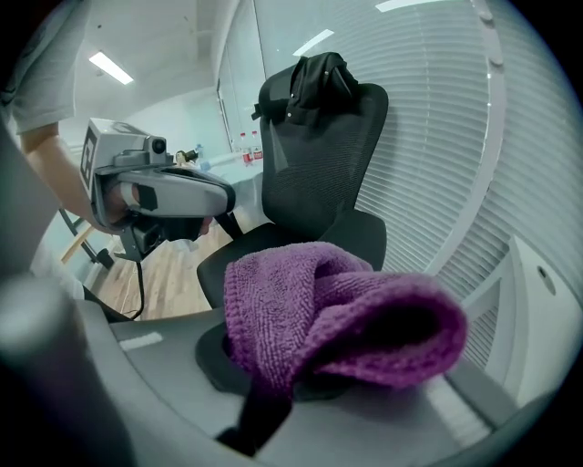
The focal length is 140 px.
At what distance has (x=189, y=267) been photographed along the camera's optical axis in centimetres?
118.0

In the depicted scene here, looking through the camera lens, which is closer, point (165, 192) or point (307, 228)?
point (165, 192)

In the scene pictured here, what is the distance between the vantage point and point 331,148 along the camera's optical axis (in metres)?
0.40

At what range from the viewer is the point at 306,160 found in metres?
0.47

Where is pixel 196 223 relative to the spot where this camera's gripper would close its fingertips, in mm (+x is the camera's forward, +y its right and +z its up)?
(27, -95, 58)

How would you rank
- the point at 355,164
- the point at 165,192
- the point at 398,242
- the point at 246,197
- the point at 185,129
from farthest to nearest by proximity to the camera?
the point at 185,129
the point at 246,197
the point at 398,242
the point at 355,164
the point at 165,192

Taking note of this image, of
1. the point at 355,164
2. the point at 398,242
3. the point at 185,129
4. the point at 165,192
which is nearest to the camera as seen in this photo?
the point at 165,192

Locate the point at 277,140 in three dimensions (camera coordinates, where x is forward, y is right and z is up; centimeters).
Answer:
(52.7, -5.3, 37.4)

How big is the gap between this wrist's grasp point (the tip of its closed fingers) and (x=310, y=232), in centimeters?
47.9

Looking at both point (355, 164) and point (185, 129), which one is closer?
point (355, 164)

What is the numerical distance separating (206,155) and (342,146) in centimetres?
393.4

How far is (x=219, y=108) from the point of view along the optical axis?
2.58 m

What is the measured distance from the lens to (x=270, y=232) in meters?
0.70

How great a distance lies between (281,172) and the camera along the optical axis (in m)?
0.56

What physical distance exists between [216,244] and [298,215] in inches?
47.96

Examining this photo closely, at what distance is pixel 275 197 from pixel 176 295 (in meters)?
1.23

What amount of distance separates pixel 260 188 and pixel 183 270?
1.21 meters

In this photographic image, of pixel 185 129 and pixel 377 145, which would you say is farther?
pixel 185 129

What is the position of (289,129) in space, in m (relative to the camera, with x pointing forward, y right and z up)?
(0.472, -0.002, 0.387)

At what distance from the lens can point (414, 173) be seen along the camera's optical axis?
30.3 cm

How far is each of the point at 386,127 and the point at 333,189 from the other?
0.26 meters

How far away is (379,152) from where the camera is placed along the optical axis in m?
0.37

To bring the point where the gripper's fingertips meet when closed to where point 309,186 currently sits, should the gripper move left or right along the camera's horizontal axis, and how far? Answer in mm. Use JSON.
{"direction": "right", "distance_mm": 79}

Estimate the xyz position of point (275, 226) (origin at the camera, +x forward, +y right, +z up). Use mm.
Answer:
(738, -77, 6)

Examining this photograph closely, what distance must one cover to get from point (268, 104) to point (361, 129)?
357 millimetres

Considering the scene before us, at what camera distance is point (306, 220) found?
0.56 m

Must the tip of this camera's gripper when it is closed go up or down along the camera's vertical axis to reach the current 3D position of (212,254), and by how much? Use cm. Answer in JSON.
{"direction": "down", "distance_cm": 7.2}
